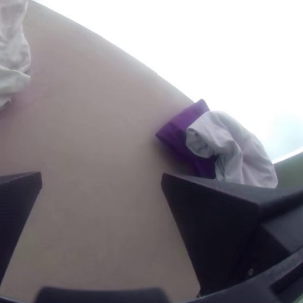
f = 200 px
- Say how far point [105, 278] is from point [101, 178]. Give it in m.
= 0.191
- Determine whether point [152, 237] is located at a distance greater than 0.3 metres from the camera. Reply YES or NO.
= YES.
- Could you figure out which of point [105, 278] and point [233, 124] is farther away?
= point [233, 124]
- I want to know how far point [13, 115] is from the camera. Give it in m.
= 0.292
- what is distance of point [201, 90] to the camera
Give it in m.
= 0.706
